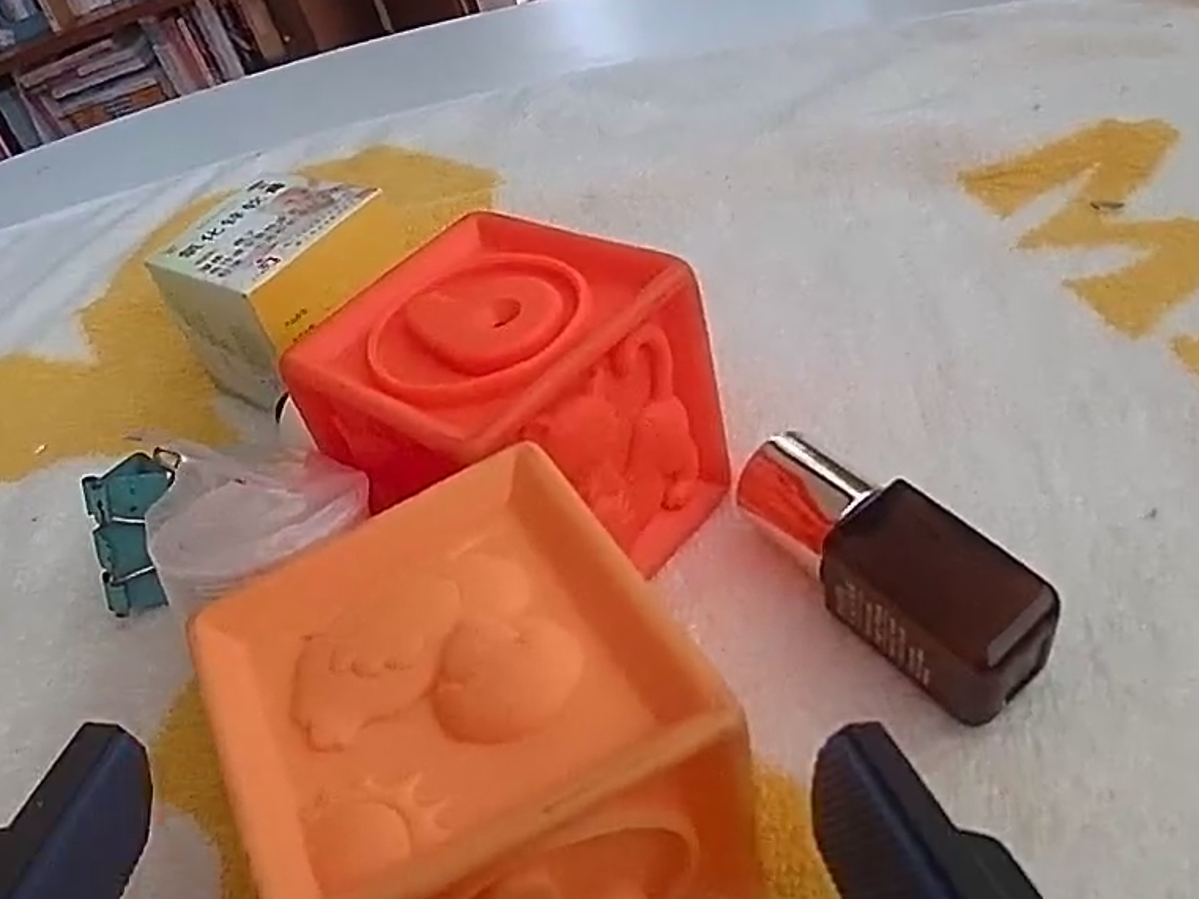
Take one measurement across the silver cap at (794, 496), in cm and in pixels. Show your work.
Real size ~ 1.7 cm
Edges: (767, 531), (827, 454)
Size in the image = sqrt((827 - 767)**2 + (531 - 454)**2) = 98 px
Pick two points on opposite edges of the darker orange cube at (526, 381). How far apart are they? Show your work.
Real size ~ 7.6 cm
Edges: (306, 331), (723, 426)
Size in the image = sqrt((723 - 306)**2 + (426 - 331)**2) = 428 px
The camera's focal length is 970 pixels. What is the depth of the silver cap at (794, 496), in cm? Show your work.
Distance = focal length * real size / size in the image = 970 * 1.7 / 98 = 16.8 cm
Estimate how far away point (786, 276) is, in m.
0.222
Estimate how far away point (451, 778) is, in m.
0.101
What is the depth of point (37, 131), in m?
1.516
